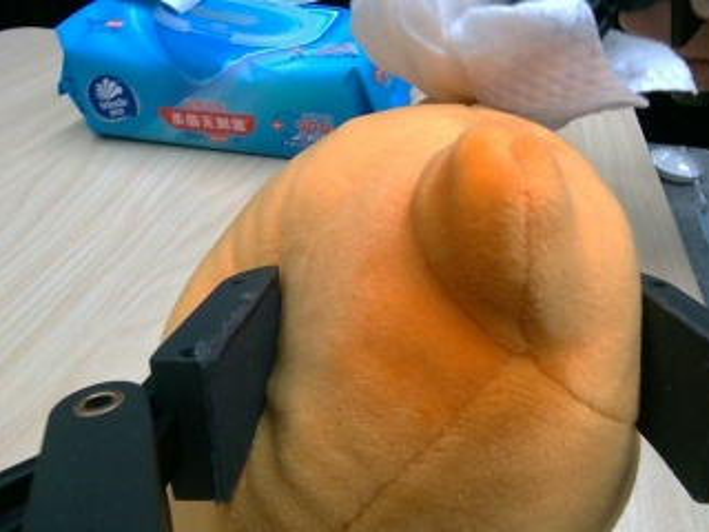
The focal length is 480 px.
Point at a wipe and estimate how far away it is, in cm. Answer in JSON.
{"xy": [515, 58], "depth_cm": 10.0}
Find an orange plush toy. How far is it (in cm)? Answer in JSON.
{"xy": [439, 229], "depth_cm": 7.2}
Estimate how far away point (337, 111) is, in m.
0.276
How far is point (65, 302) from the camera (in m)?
0.216
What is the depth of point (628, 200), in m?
0.285
